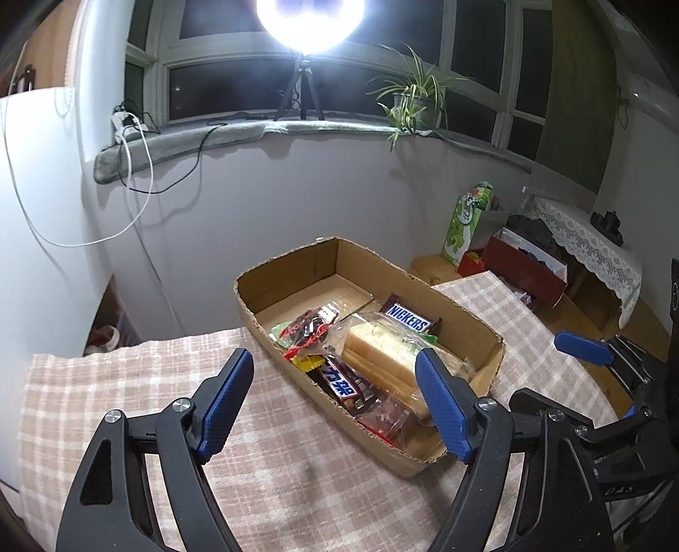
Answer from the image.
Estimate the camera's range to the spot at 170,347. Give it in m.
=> 0.253 meters
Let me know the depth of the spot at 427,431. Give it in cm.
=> 20.1 centimeters
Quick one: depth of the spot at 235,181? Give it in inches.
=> 21.0 inches
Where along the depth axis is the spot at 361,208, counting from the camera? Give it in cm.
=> 69.9 centimeters
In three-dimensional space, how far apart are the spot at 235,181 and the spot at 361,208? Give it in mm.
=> 343 millimeters
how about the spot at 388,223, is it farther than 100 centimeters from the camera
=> nope
